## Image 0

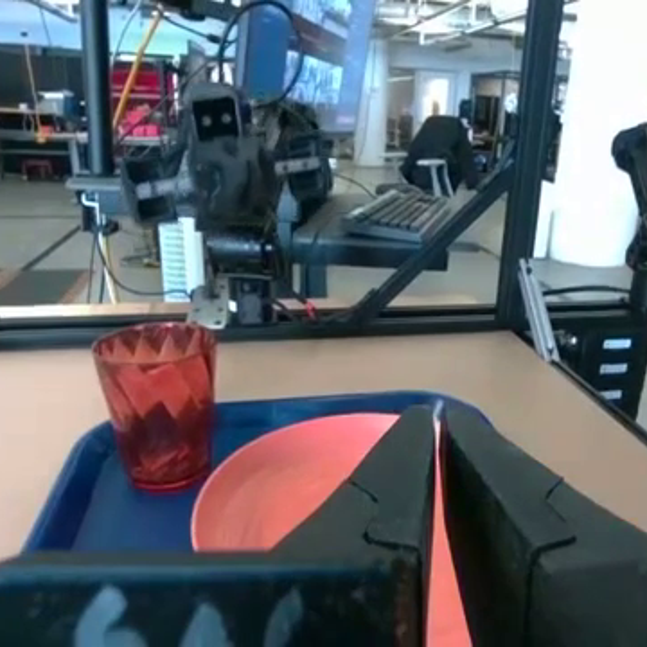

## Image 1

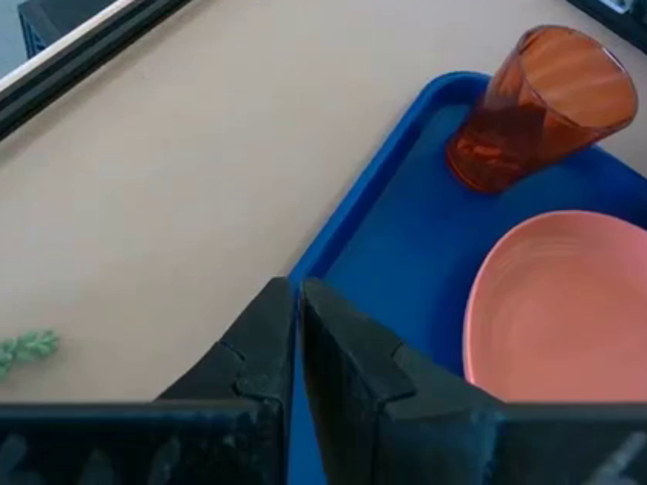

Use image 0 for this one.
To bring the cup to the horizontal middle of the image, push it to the right.
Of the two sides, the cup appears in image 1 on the right.
